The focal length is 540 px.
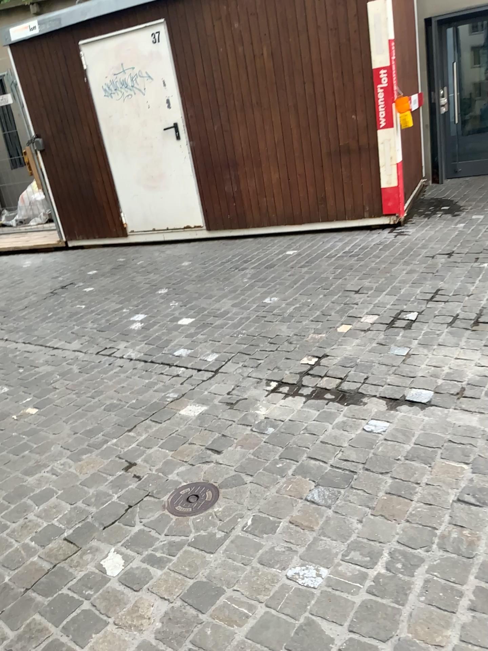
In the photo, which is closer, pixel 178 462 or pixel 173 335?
pixel 178 462

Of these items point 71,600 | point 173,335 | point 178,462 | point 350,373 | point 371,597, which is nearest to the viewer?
point 371,597

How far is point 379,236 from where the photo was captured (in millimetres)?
4918

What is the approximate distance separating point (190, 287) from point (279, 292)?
857 mm

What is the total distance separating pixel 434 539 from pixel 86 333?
2927 mm

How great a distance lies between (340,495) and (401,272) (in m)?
2.47

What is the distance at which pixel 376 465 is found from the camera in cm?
195

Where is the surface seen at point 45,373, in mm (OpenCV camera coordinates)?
(-1199, 337, 3303)

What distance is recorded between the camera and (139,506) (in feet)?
6.26

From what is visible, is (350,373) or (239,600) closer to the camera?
(239,600)

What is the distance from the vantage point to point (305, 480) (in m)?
1.92

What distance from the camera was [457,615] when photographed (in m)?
1.32

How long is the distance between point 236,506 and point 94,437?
90 centimetres

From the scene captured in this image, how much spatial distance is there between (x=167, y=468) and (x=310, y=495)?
23.7 inches

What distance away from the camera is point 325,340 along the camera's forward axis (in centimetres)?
310

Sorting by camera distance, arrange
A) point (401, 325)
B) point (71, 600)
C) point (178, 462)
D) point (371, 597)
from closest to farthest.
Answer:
point (371, 597), point (71, 600), point (178, 462), point (401, 325)

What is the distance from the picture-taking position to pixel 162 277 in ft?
16.1

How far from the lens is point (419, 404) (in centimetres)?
231

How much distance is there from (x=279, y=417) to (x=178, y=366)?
90 centimetres

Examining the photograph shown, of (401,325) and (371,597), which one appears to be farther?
(401,325)

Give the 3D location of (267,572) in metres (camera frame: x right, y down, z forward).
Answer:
(0.07, 0.71, 1.52)

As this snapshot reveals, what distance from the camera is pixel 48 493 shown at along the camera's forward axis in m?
2.08

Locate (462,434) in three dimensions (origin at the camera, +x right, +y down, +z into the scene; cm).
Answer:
(83, 44, 205)
